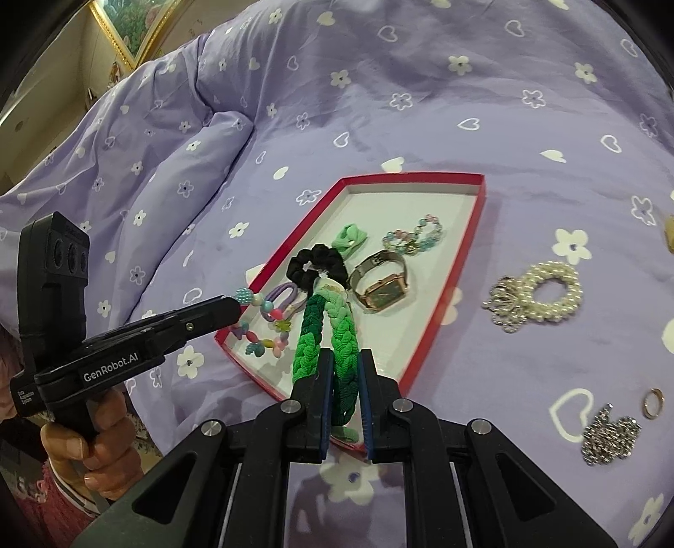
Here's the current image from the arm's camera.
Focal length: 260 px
A grasp on the watch requires a jaw opening of about 5.7 cm.
From the lens, the red-rimmed white tray is about 32.5 cm away.
The watch lies at roughly 21.6 cm from the camera.
